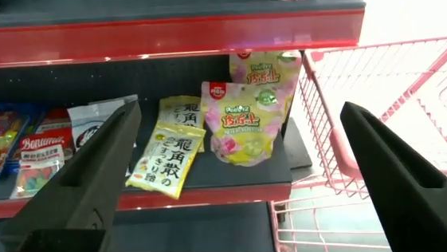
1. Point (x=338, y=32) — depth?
Approximately 30.3 centimeters.
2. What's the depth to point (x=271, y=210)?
96.7 centimeters from the camera.
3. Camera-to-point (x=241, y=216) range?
About 95.9 centimeters from the camera.
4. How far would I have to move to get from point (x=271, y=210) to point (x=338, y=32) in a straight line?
Roughly 78.3 centimeters in a straight line.
